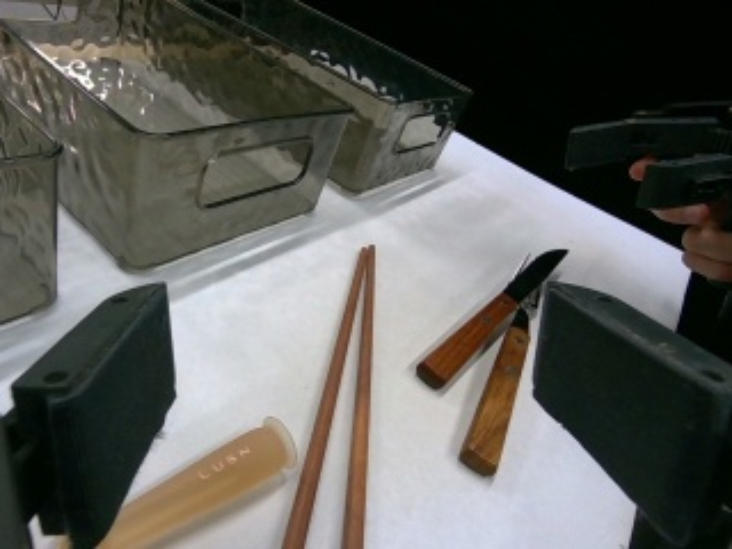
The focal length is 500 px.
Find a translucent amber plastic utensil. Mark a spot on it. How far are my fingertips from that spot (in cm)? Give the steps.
Where the fingertips would meet: pixel (360, 303), depth ≈ 11.2 cm
Translucent amber plastic utensil: pixel (245, 463), depth ≈ 17.2 cm
Forward = object depth − fingertip depth = 17.2 − 11.2 = 6.0 cm
Right of the fingertips ≈ -3.4 cm
Down from the fingertips ≈ 5.9 cm
Total distance = √(forward² + right² + down²) = √(6.0² + (-3.4)² + 5.9²) = 9.1 cm
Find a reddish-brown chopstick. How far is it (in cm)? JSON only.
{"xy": [316, 451], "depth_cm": 19.6}
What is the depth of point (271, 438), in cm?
18.3
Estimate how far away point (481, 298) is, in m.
0.328
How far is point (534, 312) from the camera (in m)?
0.328
